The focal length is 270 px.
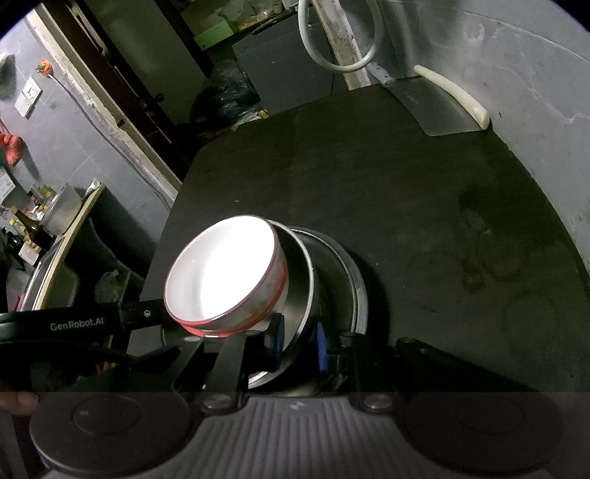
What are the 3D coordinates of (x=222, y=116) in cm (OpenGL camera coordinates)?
(-47.4, 88.7, -153.6)

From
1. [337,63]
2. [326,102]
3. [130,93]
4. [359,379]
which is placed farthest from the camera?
[130,93]

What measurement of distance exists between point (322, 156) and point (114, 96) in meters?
0.837

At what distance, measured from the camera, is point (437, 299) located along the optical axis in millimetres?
185

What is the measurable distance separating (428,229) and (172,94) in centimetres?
202.9

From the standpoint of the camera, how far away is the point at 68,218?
0.764 m

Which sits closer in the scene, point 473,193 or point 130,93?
point 473,193

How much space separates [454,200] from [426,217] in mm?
37

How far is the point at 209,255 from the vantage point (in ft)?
0.586

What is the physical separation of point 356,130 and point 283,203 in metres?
0.152

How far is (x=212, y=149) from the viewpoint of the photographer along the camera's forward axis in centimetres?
51.1

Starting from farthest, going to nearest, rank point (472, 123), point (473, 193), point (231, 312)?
point (472, 123)
point (473, 193)
point (231, 312)

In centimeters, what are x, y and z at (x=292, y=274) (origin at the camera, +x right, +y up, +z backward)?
(-0.3, -1.1, -16.0)

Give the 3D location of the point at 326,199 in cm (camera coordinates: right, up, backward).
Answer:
(3.1, 6.1, -29.1)

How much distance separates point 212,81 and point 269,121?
59.17 inches

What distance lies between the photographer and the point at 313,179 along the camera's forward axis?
0.319 meters

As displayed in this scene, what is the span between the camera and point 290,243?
0.167 metres

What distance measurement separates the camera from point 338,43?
549mm

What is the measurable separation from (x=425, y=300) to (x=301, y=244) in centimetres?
10.6

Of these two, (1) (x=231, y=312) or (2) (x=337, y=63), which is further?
(2) (x=337, y=63)

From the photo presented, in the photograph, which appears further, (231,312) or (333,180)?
(333,180)

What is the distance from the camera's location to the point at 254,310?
5.65 inches

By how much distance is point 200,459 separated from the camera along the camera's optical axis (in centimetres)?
3.6
